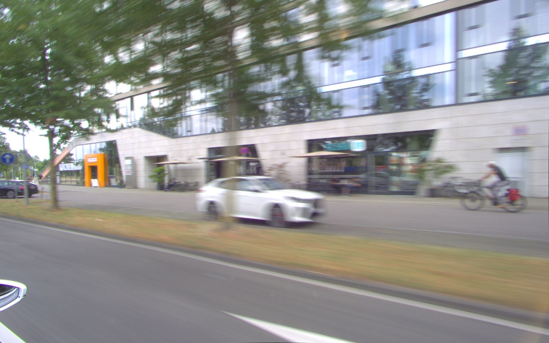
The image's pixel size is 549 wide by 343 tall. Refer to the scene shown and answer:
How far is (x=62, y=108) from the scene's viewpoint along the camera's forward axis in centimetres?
1109

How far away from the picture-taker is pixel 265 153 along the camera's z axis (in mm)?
22111

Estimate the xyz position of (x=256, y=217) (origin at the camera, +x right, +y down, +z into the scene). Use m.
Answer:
(-0.58, 1.24, 8.88)

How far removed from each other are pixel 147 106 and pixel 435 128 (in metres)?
15.1

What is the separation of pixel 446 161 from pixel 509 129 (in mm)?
3061

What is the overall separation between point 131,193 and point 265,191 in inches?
803

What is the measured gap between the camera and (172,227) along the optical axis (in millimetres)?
8045

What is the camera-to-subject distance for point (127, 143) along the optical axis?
32203mm

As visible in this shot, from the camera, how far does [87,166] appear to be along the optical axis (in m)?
36.4

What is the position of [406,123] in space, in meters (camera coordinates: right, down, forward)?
(7.84, -3.06, 16.71)

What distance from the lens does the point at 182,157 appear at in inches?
1074

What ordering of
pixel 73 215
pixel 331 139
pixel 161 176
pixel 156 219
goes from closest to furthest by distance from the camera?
pixel 156 219
pixel 73 215
pixel 331 139
pixel 161 176

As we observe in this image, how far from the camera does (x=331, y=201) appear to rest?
15405 mm

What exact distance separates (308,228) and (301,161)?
40.1ft

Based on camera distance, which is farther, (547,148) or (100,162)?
(100,162)

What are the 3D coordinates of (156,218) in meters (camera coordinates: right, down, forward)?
(-4.19, 1.41, 9.93)

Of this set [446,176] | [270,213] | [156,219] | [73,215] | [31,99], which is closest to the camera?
[270,213]

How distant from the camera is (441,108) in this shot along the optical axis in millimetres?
15754

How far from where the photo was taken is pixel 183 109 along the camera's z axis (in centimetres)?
847

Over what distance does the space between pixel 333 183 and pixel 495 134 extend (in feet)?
29.1

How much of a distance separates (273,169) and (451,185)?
1165cm

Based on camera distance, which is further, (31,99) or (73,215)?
(31,99)

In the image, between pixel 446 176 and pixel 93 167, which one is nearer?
pixel 446 176
